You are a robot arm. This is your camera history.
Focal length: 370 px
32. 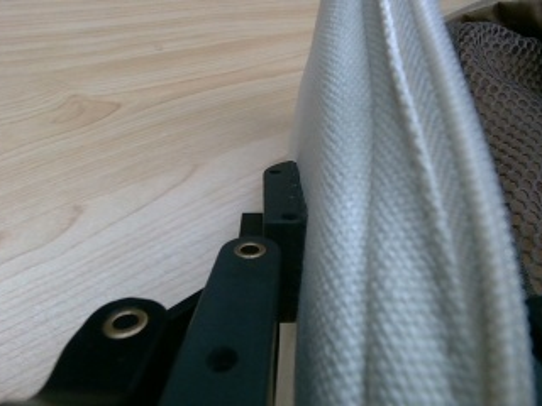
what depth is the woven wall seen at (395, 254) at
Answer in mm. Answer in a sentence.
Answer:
It's 67 millimeters away.
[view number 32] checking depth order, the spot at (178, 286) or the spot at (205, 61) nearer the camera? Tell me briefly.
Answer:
The spot at (178, 286), it seems.
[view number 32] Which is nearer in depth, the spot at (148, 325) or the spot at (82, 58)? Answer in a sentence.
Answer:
The spot at (148, 325) is the nearer one.
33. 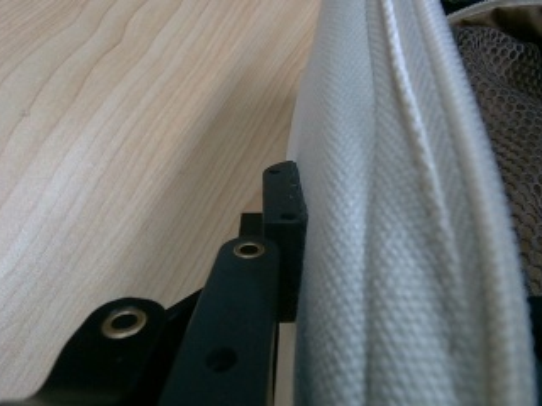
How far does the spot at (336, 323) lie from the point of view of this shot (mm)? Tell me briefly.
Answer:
Depth: 66 millimeters.
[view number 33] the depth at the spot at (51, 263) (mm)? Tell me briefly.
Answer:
Roughly 138 millimeters from the viewpoint.
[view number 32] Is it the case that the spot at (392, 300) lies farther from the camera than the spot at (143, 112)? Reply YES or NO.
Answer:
NO
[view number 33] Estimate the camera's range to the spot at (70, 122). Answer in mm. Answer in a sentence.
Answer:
I'd estimate 172 millimeters.
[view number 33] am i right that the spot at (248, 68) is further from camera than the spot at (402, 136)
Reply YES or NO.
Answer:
YES
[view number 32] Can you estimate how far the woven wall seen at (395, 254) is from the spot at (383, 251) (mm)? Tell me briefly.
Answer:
approx 2 millimeters
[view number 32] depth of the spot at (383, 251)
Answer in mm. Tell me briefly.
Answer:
68 millimeters or so.
